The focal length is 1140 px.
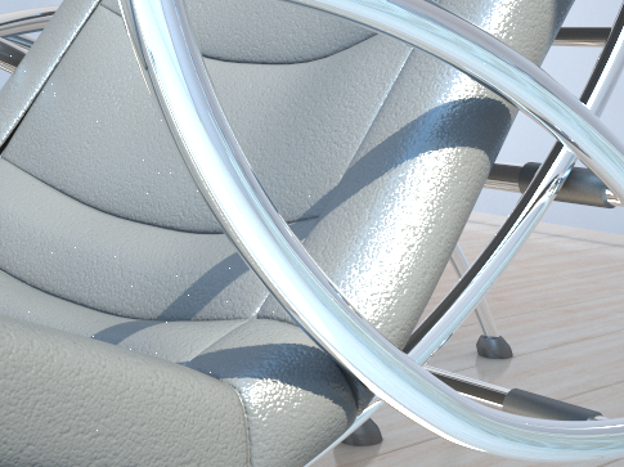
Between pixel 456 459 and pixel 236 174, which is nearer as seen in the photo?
pixel 236 174

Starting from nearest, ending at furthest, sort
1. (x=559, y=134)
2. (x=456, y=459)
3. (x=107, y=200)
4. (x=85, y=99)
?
(x=559, y=134), (x=107, y=200), (x=85, y=99), (x=456, y=459)

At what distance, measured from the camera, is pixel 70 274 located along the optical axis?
1.05m

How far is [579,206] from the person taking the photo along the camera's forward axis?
403 cm

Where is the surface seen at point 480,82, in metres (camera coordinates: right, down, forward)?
(0.12, -0.10, 0.77)

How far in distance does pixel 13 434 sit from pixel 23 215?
1.86ft

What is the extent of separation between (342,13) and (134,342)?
1.01 ft

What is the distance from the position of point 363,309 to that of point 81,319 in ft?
0.93

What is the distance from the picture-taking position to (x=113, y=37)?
1.24 m

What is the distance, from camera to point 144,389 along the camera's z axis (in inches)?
25.8

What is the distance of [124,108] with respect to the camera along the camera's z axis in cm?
117

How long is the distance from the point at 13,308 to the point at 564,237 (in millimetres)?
3297

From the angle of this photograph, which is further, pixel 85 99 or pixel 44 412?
pixel 85 99

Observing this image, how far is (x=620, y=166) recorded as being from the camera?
0.87 m

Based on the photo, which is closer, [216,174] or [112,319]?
[216,174]

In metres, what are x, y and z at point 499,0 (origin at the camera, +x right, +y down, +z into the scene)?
(0.14, -0.18, 0.85)

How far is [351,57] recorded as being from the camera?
0.96 meters

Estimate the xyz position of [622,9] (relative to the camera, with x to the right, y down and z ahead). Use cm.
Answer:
(27, -20, 98)

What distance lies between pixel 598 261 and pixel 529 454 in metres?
2.85

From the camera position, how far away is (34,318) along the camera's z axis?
38.4 inches

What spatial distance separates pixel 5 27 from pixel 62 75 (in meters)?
0.37

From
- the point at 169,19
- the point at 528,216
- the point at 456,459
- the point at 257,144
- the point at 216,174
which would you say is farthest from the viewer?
the point at 456,459

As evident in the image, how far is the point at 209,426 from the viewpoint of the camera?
688 mm
